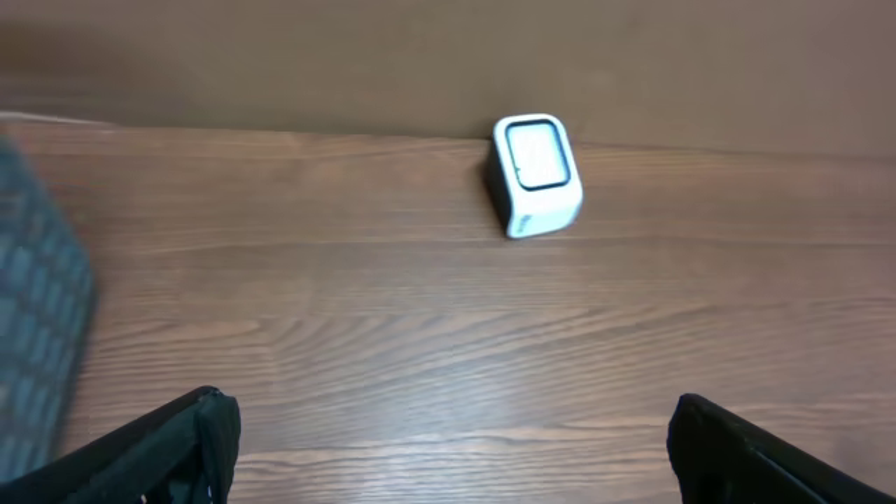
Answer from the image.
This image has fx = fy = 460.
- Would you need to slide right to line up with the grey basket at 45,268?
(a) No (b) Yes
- a
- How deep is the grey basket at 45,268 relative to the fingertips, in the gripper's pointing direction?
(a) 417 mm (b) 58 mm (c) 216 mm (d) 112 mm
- c
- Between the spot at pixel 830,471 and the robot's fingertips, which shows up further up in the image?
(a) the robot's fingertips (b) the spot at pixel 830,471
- a
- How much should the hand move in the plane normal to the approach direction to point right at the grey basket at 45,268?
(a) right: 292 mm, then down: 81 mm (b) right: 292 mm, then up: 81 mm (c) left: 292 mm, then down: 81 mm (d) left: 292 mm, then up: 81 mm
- c
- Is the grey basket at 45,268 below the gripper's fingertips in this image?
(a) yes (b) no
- b
